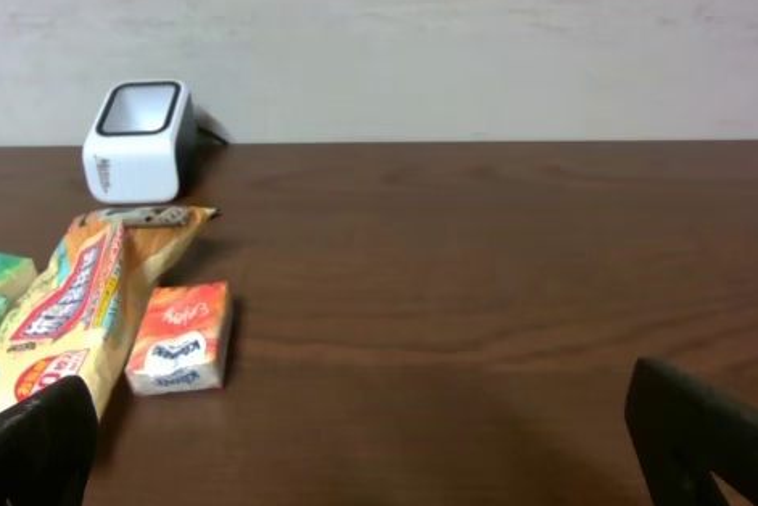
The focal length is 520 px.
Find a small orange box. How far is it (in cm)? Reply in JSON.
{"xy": [177, 360], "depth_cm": 28.9}
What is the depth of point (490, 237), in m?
0.43
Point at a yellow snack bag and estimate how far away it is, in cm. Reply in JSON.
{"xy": [66, 332], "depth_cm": 29.8}
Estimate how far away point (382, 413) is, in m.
0.28
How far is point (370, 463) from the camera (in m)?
0.26
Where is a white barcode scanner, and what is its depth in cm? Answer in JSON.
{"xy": [137, 147], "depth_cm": 47.4}
